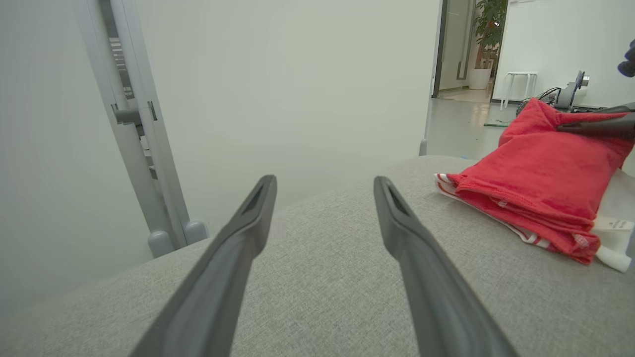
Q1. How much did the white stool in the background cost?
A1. Can't tell from the photo

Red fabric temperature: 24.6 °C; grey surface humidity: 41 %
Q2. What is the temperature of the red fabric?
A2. The temperature of the red fabric is 24.6 °C.

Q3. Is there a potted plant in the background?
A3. Yes, there is a potted plant in the background.

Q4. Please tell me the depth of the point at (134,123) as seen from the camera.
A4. The point at (134,123) sits 17.7 inches from the camera.

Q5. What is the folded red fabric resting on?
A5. The grey textured surface

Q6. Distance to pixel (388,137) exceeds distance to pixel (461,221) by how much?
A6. How much farther pixel (388,137) is than pixel (461,221) from the camera: 26.1 inches.

